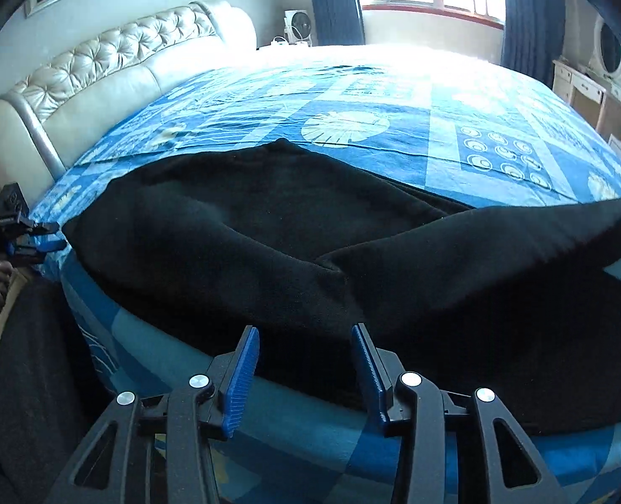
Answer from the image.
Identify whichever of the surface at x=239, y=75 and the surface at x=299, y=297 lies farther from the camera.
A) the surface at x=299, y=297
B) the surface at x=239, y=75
B
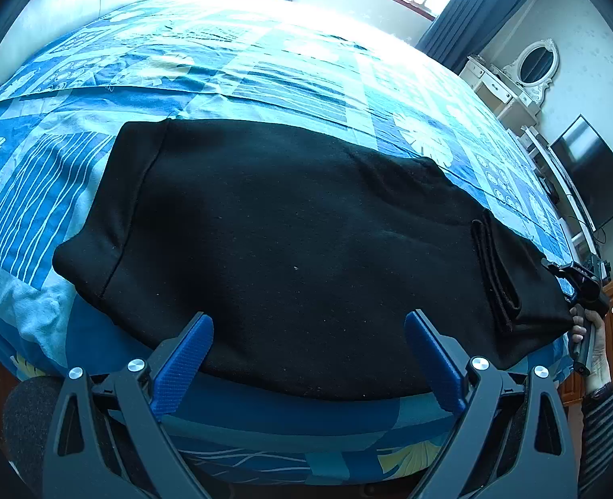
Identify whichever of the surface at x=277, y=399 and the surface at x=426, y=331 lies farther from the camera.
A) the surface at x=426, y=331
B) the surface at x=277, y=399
B
